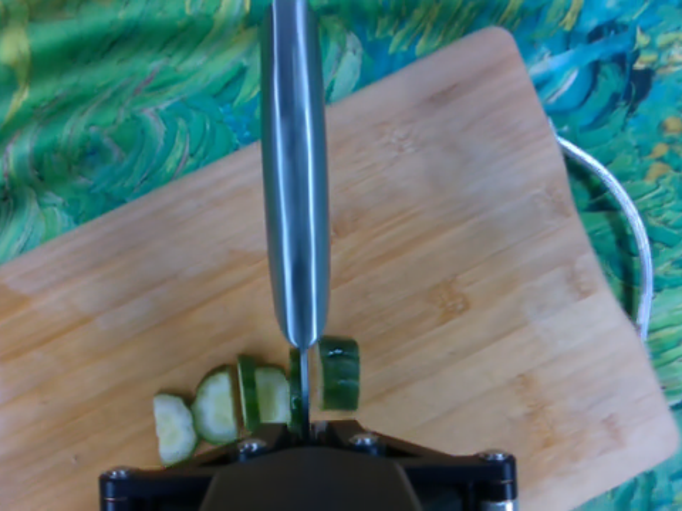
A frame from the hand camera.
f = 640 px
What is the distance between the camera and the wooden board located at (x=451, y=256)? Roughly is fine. About 31 centimeters
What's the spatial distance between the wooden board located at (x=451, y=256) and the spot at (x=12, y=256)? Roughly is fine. About 21 centimeters
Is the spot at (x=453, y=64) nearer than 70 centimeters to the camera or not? Yes
